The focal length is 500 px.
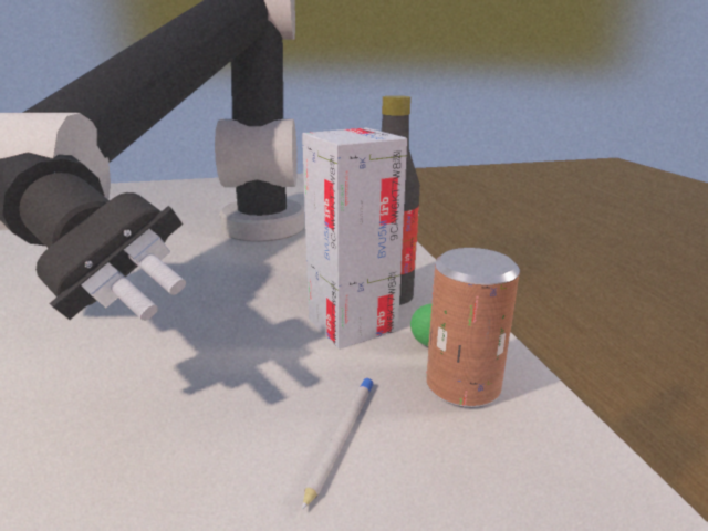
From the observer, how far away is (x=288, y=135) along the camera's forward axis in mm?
740

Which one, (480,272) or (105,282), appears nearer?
(105,282)

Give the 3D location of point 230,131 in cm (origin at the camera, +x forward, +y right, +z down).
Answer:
(73.9, -18.2, -19.8)

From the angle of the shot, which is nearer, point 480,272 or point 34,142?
point 480,272

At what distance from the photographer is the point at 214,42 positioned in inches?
24.83

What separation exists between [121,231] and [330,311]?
213 millimetres

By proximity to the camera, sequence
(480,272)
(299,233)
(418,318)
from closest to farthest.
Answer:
(480,272)
(418,318)
(299,233)

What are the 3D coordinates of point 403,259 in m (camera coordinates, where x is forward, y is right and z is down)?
(0.567, 0.056, -0.007)

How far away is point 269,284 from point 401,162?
262mm

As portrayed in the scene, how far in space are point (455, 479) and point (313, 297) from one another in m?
0.24

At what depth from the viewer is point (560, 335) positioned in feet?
7.41

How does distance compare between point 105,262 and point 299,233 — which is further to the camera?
point 299,233

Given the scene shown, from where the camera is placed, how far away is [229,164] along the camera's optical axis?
0.74 m

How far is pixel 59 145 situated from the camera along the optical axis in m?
0.41

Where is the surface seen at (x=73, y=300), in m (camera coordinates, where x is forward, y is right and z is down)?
(0.354, -0.198, 0.025)

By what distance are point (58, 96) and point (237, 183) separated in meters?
0.31

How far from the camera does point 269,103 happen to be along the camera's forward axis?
0.75m

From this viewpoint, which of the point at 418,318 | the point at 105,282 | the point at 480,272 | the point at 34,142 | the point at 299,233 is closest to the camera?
the point at 105,282

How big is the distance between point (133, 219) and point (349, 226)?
18.1cm

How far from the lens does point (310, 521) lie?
32.1cm

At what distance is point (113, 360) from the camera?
48.4 cm

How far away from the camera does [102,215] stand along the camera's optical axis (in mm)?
376

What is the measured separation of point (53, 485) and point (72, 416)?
0.07 m
